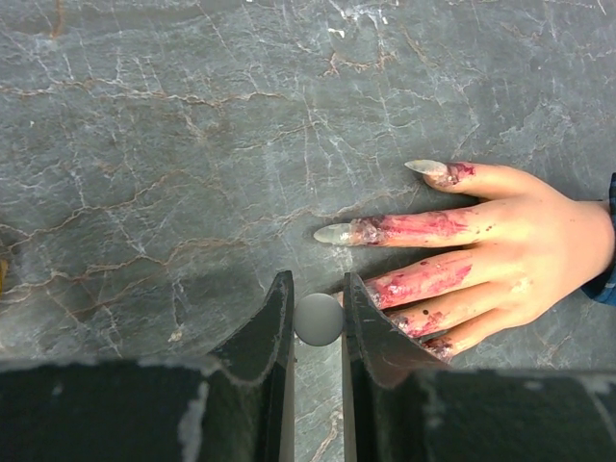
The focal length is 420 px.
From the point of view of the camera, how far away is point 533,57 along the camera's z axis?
0.284 m

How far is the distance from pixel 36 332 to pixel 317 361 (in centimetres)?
10.2

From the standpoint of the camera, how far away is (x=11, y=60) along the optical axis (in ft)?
0.425

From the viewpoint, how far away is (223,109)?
0.536 ft

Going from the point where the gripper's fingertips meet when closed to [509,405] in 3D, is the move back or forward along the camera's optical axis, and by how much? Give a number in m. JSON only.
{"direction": "back", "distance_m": 0.117}

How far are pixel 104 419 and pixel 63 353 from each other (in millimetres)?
117

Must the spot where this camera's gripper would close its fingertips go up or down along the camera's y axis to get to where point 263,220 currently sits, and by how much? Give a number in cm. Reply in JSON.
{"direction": "up", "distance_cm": 2.3}

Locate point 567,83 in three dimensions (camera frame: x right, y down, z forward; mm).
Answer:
(199, -113, 307)

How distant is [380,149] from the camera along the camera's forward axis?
0.670 ft

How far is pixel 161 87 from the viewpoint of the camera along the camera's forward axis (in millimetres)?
152

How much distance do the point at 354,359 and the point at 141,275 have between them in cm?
9.3

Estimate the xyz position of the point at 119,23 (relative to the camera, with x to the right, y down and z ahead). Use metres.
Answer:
(-0.065, -0.072, 0.146)

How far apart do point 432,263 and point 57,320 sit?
144 mm

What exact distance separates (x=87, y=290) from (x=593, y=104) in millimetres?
382

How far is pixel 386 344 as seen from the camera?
85 millimetres

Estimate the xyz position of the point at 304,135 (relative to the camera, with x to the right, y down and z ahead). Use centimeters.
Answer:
(-0.1, -4.2, 18.2)

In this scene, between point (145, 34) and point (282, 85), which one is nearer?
point (145, 34)

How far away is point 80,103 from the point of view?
5.44 inches

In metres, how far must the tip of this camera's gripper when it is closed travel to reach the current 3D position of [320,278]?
0.032

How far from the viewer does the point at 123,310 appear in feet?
0.463

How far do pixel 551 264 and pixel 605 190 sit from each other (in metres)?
0.180

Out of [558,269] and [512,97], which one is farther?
[512,97]

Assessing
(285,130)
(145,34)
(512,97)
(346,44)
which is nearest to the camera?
(145,34)

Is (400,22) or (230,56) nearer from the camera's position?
(230,56)

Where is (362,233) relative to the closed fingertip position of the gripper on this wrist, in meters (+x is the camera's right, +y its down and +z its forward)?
(0.018, -0.018, 0.027)

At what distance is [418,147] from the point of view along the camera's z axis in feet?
0.715

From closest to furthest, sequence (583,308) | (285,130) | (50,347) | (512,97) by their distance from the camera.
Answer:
(50,347) < (285,130) < (512,97) < (583,308)
